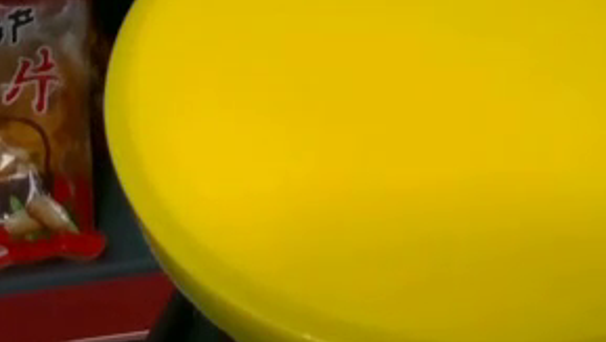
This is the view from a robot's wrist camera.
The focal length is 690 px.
Has point column 105, row 208 got more than 0.9 metres of space between it and the camera? Yes or no?
No.
Distance, point column 28, row 219 to point column 128, row 244, in meters? Tell me briefly.
I get 0.061 metres.
What's the distance from my viewpoint to point column 128, row 244, in meters? Tell me briefly.
0.424 metres.
Checking: how far is point column 89, row 305 from point column 105, row 208, in meters? Tell me briefly.
That's roughly 0.082 metres.
Estimate how far from the lens point column 70, row 275 is. Give it in meters. Tell me briefly.
That's 0.405 metres.
From the camera, how far is point column 28, row 219, in meters? Tell me briefly.
Close to 0.421 metres.
What is the distance between the camera and point column 89, row 305, in meters? Tell me briefly.
Approximately 0.397 metres.
